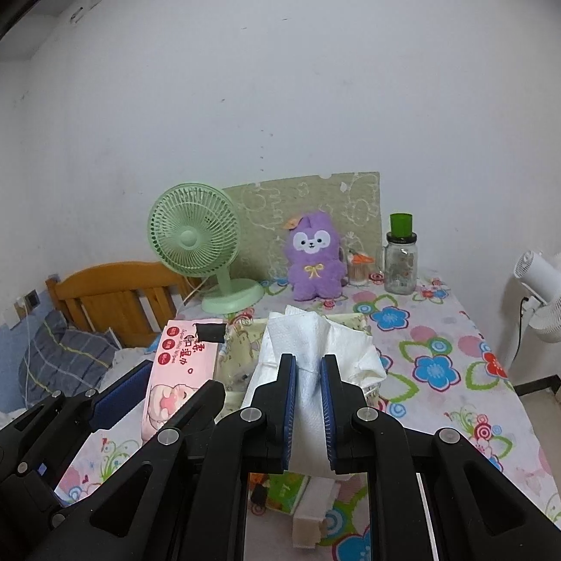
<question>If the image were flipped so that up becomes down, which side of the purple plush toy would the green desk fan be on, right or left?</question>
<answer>Left.</answer>
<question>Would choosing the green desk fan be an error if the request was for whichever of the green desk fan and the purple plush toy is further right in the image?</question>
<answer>Yes.</answer>
